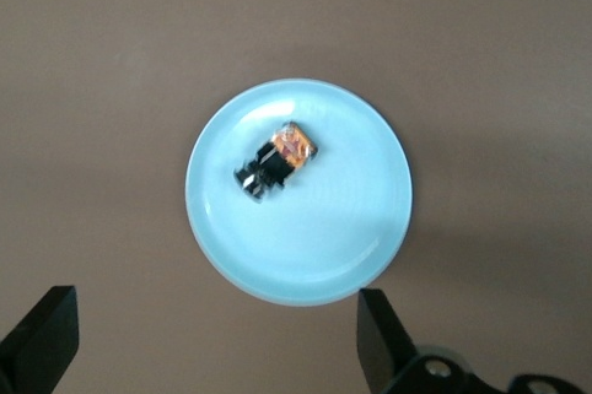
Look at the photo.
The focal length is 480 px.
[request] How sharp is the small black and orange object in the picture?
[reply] It looks somewhat blurry, with its fine details hard to make out.
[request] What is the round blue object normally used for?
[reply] Serving or holding food
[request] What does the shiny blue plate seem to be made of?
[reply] Plastic or glazed ceramic
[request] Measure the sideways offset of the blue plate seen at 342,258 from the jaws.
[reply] Right 3.5 inches
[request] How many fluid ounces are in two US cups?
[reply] 16 fluid ounces
